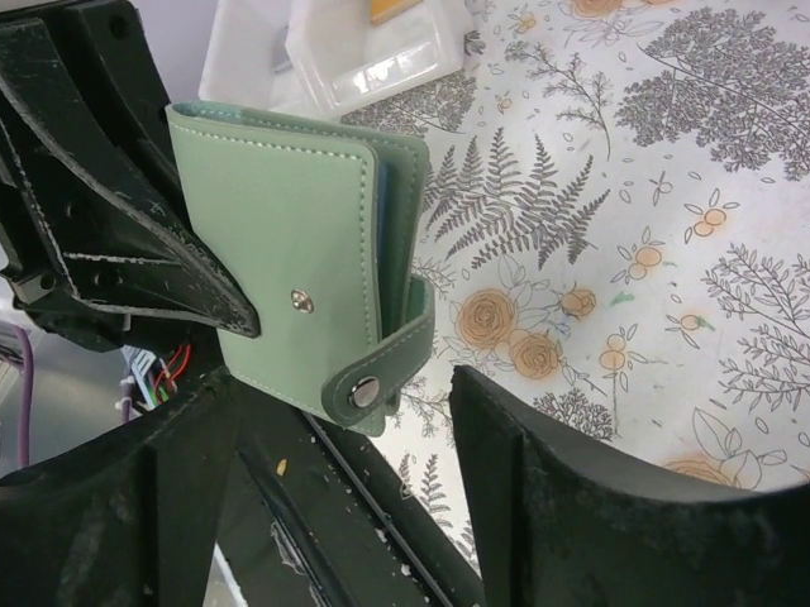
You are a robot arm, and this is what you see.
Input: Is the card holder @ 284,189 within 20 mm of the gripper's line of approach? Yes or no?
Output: No
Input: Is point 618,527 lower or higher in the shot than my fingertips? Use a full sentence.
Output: Point 618,527 is lower in the shot.
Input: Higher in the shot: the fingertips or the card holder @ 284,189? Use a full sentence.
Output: In the shot, the card holder @ 284,189 appears higher than the fingertips.
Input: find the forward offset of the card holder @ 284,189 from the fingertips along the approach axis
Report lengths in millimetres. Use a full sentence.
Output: Counting only the direction the gripper points, the card holder @ 284,189 is ahead of the jaw tips by 38 mm.
